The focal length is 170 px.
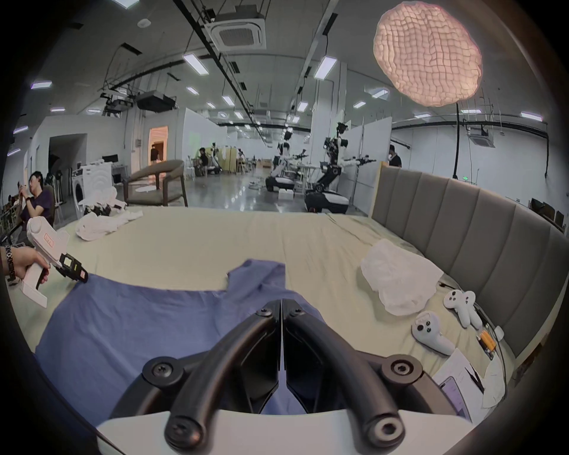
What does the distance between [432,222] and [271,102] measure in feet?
26.566

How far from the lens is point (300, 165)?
3.626 meters

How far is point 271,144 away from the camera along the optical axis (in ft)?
22.468

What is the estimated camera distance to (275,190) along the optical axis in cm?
397.0

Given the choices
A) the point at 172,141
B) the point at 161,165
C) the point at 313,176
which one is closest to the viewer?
the point at 161,165

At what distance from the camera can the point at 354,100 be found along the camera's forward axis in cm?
536.9

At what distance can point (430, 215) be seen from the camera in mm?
538

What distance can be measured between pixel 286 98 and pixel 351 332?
27.445 feet

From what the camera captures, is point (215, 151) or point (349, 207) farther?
point (215, 151)

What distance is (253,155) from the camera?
22.315ft

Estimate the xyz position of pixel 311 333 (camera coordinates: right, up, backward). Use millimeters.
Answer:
(13, -50, -69)

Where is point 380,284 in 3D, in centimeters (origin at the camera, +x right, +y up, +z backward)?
(23.1, -13.6, -34.8)

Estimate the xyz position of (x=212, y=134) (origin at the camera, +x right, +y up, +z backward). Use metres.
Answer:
(-3.213, 4.129, -6.299)

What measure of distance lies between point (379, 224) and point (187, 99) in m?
8.408

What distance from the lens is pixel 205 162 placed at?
6022 mm

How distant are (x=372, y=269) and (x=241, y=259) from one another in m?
0.363

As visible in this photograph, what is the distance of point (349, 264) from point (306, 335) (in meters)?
0.477

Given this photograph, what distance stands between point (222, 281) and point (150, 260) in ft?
0.814

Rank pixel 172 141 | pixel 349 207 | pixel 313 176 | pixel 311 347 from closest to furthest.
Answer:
1. pixel 311 347
2. pixel 349 207
3. pixel 313 176
4. pixel 172 141

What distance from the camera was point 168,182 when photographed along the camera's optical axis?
114.3cm

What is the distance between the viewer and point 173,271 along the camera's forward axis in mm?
370

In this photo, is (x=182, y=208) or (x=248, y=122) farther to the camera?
(x=248, y=122)

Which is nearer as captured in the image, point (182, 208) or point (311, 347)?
point (311, 347)
